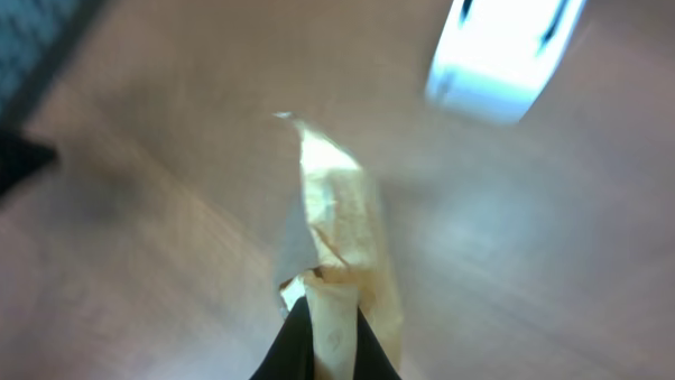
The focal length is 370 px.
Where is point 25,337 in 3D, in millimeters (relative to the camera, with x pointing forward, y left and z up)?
(407, 352, -167)

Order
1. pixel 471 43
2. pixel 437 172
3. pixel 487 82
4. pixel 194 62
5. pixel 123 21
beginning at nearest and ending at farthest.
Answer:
pixel 471 43 < pixel 487 82 < pixel 437 172 < pixel 194 62 < pixel 123 21

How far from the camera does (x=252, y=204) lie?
1.196ft

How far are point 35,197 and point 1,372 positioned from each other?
7.80 inches

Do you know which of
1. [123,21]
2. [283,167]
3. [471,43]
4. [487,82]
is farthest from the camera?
[123,21]

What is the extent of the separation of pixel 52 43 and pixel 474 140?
0.466 m

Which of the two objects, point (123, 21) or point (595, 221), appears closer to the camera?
point (595, 221)

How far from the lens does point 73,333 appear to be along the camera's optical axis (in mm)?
394

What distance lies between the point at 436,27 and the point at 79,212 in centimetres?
43.3

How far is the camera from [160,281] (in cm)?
37.8

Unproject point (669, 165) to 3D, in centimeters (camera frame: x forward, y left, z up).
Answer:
(29.1, -26.8, 2.0)

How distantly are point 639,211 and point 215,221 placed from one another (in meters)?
0.378

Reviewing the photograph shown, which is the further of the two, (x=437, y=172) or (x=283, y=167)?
(x=283, y=167)

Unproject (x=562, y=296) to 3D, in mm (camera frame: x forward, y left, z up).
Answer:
(298, -185, -88)

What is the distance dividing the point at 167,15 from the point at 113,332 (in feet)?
1.165

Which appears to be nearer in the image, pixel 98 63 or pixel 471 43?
pixel 471 43

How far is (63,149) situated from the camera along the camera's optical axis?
0.422 m

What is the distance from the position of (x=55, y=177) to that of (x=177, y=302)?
217mm

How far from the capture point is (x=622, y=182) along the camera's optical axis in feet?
0.975

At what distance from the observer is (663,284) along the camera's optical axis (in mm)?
284

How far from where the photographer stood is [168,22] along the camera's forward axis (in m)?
0.409

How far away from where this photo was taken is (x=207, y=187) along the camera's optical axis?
0.377m

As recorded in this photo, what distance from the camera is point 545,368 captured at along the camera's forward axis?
296 millimetres
